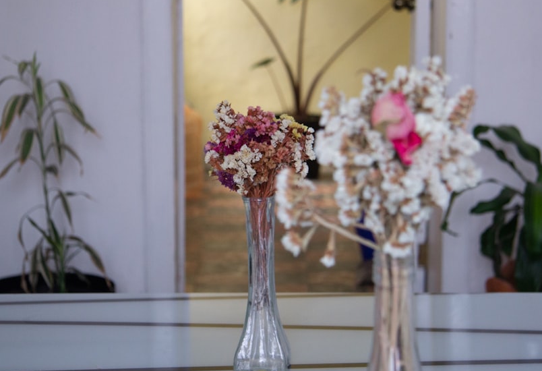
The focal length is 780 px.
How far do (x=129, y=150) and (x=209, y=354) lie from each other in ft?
6.24

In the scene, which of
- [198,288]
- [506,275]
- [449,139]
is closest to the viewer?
[449,139]

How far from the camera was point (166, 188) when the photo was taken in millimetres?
3114

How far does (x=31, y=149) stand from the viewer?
3021 millimetres

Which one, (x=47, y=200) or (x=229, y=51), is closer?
(x=47, y=200)

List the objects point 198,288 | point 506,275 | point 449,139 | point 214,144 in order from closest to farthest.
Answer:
point 449,139 < point 214,144 < point 506,275 < point 198,288

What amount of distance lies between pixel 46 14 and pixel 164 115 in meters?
0.60

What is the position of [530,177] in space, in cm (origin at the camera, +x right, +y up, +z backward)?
(107, 3, -317)

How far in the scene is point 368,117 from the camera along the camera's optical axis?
793 millimetres

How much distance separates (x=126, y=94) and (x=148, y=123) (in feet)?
0.47

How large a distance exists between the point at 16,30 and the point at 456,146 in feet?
8.59

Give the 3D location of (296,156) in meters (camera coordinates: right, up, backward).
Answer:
(0.04, 0.04, -1.17)

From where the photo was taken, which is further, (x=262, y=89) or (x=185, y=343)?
(x=262, y=89)

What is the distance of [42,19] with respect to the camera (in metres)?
3.04

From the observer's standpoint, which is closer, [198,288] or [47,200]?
[47,200]

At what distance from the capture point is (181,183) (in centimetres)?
327

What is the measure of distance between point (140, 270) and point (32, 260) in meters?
0.46

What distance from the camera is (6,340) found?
4.55 feet

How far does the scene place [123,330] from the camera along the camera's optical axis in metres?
1.44

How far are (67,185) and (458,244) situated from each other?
5.22 ft

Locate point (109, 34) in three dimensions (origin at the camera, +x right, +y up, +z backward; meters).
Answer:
(-0.63, 0.59, -3.05)

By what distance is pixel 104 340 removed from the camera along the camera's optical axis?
1385 millimetres

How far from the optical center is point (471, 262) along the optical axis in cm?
317
